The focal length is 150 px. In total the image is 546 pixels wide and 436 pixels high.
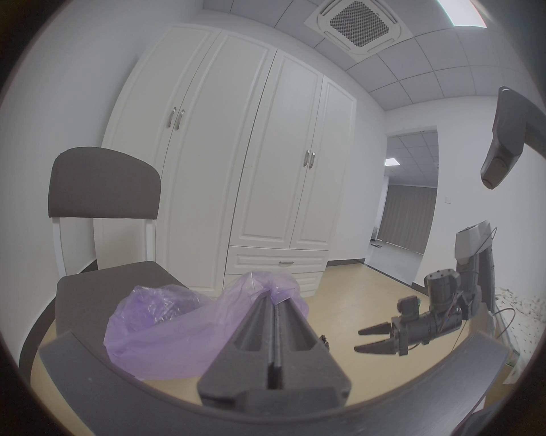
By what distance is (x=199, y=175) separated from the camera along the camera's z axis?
2.210ft

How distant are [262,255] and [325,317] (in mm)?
678

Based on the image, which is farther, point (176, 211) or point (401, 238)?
point (401, 238)

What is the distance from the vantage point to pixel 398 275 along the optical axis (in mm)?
1909

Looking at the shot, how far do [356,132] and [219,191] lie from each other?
80.06 inches

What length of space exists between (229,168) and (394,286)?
2374mm

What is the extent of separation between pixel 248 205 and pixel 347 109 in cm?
111.5

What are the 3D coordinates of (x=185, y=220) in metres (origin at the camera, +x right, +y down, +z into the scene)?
(-0.445, 0.009, 0.690)

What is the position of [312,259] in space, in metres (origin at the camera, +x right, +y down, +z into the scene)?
(0.300, 0.308, 1.074)

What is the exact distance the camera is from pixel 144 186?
0.398m

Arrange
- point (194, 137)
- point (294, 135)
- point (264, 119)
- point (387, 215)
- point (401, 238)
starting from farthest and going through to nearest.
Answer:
point (387, 215) > point (401, 238) > point (294, 135) > point (264, 119) > point (194, 137)

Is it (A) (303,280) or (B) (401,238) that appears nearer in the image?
(A) (303,280)

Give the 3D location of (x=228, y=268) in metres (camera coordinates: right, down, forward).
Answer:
(-0.265, 0.298, 0.831)

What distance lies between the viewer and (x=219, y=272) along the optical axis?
815mm

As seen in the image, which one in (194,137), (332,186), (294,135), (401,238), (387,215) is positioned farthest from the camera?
(387,215)

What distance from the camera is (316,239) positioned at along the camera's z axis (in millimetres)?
1056

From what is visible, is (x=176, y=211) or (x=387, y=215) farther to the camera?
(x=387, y=215)

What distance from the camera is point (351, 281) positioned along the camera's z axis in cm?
159.7

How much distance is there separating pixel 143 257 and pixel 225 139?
2.507 ft

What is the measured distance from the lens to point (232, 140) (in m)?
0.701

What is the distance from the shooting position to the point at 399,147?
2870 mm

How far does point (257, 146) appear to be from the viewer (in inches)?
29.84

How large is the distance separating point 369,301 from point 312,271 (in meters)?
0.772
